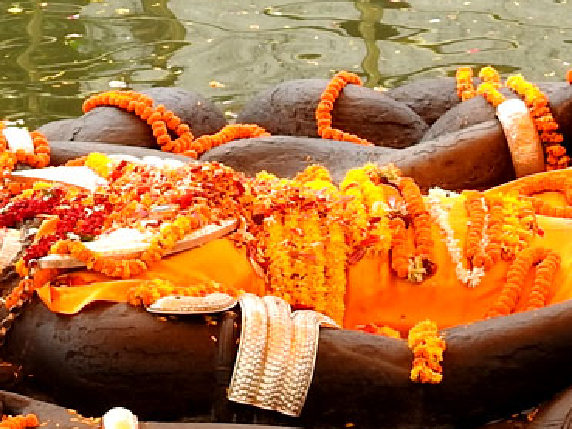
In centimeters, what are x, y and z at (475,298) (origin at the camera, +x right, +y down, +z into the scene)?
(43, 19, 528)

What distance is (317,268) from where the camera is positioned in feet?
16.9

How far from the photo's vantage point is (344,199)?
5.30 m

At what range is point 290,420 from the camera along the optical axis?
4.92m

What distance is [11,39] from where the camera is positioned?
9.31 metres

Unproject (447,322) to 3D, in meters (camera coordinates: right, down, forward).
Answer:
(0.37, 0.25, 5.27)

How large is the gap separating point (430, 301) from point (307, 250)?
0.32 m

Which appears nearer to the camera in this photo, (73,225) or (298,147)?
(73,225)

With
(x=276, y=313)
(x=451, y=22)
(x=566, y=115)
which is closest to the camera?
(x=276, y=313)

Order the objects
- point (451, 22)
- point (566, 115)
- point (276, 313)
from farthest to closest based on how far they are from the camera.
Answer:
point (451, 22), point (566, 115), point (276, 313)

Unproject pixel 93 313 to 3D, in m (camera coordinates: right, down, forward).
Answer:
(-0.41, 0.21, 4.91)

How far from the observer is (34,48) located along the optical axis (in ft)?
30.2

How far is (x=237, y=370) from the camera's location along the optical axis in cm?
487

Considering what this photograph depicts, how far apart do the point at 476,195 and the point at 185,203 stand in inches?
27.9

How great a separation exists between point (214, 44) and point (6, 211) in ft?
13.0

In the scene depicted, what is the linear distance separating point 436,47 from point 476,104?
3110 mm

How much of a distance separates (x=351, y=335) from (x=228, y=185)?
1.82ft

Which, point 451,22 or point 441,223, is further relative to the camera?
point 451,22

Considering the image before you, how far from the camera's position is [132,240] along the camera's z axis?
511 centimetres

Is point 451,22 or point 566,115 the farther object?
point 451,22

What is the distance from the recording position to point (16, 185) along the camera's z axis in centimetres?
557

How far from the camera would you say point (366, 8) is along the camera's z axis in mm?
9955

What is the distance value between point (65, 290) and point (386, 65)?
4.37m
